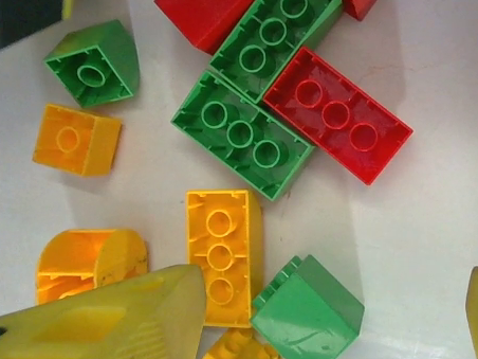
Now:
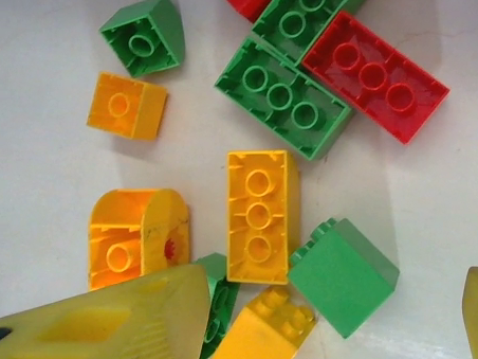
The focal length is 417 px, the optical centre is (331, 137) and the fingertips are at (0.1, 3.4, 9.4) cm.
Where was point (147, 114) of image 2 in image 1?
[99, 149]
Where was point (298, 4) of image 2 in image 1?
[258, 37]
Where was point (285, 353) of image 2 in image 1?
out of view
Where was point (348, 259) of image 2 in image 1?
[312, 303]
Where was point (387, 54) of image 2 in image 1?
[350, 91]
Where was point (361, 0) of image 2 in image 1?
[323, 33]
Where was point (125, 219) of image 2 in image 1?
[77, 265]
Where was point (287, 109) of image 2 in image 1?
[248, 147]
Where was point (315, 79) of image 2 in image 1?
[277, 118]
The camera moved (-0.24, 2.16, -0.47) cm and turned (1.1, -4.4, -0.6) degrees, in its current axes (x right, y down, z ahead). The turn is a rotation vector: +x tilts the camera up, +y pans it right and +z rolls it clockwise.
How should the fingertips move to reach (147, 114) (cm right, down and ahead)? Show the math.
Same point in image 1: (99, 149)
Lens distortion: small
Without the rotation = (99, 149) rotated by (-1.1, 4.4, 0.6) degrees = (139, 154)
Shift in y = 154 − 114 = 40 px
Pixels from centre = 154 − 137 = 17 px
Depth = (focal length × move down − pixels from centre × move ahead) / shift = (417 × 2.16 − 17 × (-0.47)) / 40 = (900.72 − (-7.99)) / 40 = 908.71 / 40 = 22.7 cm
Right of the camera = (x − centre x) × depth / focal length = (147 − 331) × 22.7 / 417 = -10.0 cm
Down from the camera = (y − centre y) × depth / focal length = (114 − 137) × 22.7 / 417 = -1.3 cm
Offset = (right, down, depth) − fingertips = (-10.0, -1.3, 22.7) − (0.1, 3.4, 9.4) = (-10.1, -4.7, 13.3) cm
Between the fingers? no
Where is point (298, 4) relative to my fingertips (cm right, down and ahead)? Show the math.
Same point in image 1: (258, 37)
Lens distortion: small
Without the rotation = (258, 37) rotated by (-1.1, 4.4, 0.6) degrees = (292, 46)
Shift in y = 46 − 4 = 42 px
Pixels from centre = 46 − 137 = -91 px
Depth = (focal length × move down − pixels from centre × move ahead) / shift = (417 × 2.16 − (-91) × (-0.47)) / 42 = (900.72 − 42.77) / 42 = 857.95 / 42 = 20.4 cm
Right of the camera = (x − centre x) × depth / focal length = (298 − 331) × 20.4 / 417 = -1.6 cm
Down from the camera = (y − centre y) × depth / focal length = (4 − 137) × 20.4 / 417 = -6.5 cm
Offset = (right, down, depth) − fingertips = (-1.6, -6.5, 20.4) − (0.1, 3.4, 9.4) = (-1.7, -9.9, 11.0) cm
Between the fingers? no
